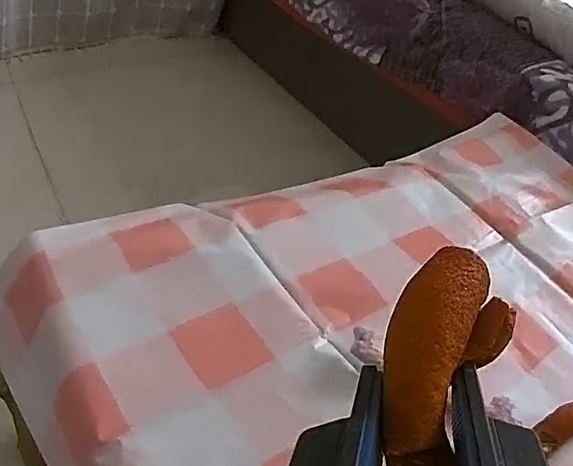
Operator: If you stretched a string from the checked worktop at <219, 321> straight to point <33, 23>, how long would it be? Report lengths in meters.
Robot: 1.052 m.
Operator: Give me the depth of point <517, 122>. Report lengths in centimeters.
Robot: 73.4 cm.
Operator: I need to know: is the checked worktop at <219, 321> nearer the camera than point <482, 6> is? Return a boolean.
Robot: True
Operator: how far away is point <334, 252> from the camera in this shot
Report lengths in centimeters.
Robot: 45.2 cm.
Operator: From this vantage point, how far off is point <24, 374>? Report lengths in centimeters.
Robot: 35.7 cm.
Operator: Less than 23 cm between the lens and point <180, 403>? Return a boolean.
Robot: False
